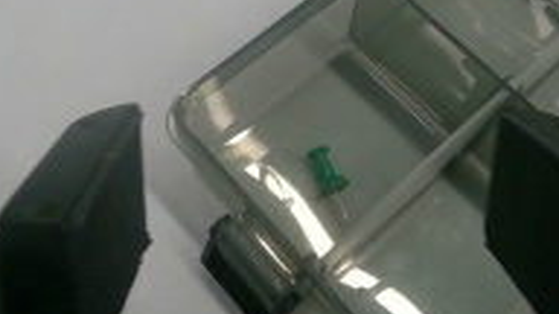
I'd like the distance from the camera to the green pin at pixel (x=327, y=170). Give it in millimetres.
179 millimetres
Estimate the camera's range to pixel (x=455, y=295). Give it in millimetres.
171 millimetres
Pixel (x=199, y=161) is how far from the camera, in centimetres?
14.0 centimetres
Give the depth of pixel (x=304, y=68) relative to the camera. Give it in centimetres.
18.8 centimetres
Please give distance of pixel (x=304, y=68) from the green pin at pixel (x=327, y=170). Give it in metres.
0.032 metres
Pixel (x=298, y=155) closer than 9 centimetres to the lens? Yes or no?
no
